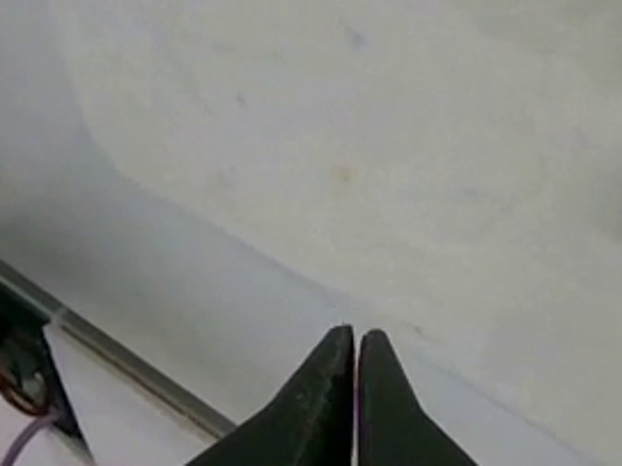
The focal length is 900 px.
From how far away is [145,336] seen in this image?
0.405 m

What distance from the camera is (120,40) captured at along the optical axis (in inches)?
11.41

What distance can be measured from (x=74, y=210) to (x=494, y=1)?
244 millimetres

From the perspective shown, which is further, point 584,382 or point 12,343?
point 12,343

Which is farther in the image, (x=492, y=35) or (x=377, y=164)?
(x=377, y=164)

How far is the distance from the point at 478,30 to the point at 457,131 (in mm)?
28

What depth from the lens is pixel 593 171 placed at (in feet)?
0.623

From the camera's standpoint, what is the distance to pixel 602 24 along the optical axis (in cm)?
17.0

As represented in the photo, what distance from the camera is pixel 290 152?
0.260 m

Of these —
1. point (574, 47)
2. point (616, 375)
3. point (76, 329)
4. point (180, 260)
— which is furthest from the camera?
point (76, 329)

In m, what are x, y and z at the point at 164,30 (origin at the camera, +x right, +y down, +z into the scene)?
(-0.043, -0.060, 0.270)

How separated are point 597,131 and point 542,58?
0.75 inches

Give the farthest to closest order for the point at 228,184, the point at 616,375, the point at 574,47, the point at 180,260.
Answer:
the point at 180,260 → the point at 228,184 → the point at 616,375 → the point at 574,47

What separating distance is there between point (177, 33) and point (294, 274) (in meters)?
0.084

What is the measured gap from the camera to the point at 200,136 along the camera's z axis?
0.945 ft

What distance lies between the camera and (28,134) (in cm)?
37.4

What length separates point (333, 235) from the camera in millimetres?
268

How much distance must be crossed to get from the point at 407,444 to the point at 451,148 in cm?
13.1

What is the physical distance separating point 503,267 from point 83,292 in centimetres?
25.4

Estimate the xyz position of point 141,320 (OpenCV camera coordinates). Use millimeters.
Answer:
(-73, 38, 400)

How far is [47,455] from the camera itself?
23.76 inches

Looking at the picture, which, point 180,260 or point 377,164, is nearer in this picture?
point 377,164

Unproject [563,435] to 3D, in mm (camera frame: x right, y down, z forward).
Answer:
(70, 56, 245)
